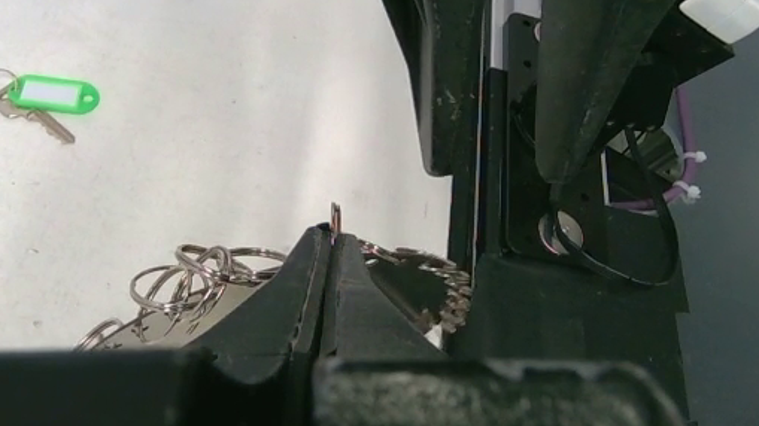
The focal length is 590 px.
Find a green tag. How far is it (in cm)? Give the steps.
Location: (35, 91)
Edges: (11, 89), (98, 100)
Span in pixels = sqrt((98 - 11)**2 + (100 - 89)**2) = 88 px
Actual span ~ 4.8 cm
Distance from the camera = focal length * actual span / span in pixels = 590 * 4.8 / 88 = 32.2 cm
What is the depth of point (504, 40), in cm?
43.2
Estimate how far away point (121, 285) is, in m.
0.301
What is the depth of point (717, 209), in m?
0.412
